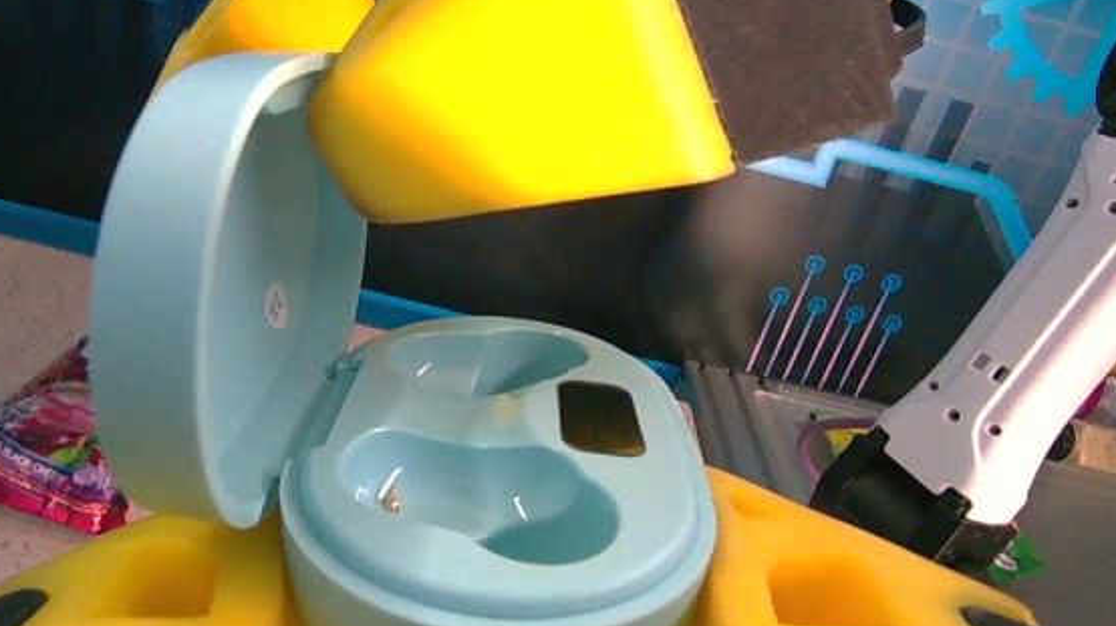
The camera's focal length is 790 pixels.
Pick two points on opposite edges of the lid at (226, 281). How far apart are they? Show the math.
Physical size ≈ 3.6 cm
Edge pixels: (191, 514), (261, 55)
Apparent size = √((261 − 191)² + (514 − 55)²) = 464 px
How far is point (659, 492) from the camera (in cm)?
6.6
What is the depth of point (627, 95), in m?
0.074
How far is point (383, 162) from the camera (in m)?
0.078
